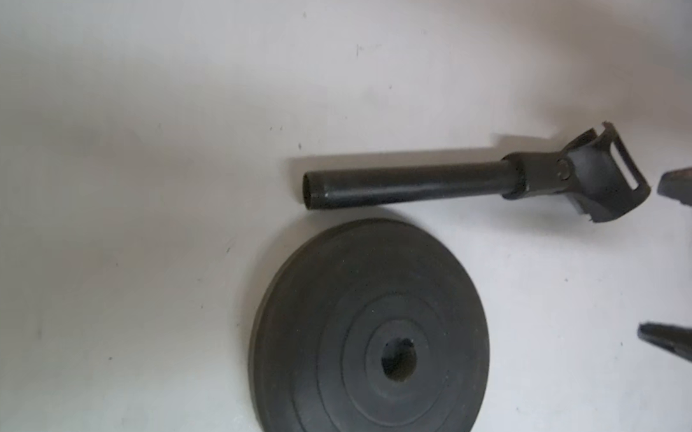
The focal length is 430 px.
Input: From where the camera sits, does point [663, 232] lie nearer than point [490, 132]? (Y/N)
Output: N
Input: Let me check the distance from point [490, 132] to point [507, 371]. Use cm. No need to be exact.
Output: 12 centimetres
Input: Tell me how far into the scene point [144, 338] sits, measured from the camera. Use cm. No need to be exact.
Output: 16 centimetres
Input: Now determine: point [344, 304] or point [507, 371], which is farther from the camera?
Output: Point [507, 371]
